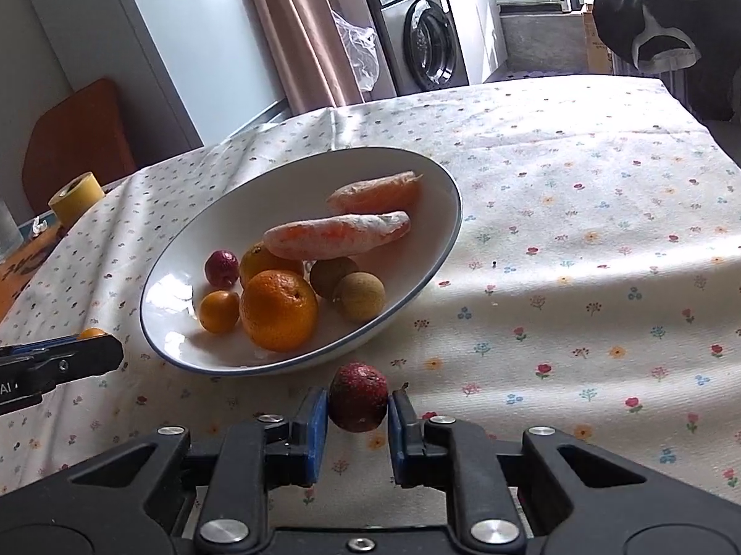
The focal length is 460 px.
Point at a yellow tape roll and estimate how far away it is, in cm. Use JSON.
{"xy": [81, 194], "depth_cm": 53.7}
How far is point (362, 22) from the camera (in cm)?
141.4
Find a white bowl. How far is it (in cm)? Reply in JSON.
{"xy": [294, 192], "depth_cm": 33.8}
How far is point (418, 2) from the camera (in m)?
1.594
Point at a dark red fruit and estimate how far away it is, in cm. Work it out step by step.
Position in the image: (359, 392)
Endpoints: (354, 431), (361, 363)
Apparent span = sqrt((361 - 354)**2 + (431 - 363)**2) = 68 px
Actual span ~ 2.0 cm
Depth = focal length * actual span / apparent span = 460 * 2.0 / 68 = 13.5 cm
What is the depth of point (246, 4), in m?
1.036
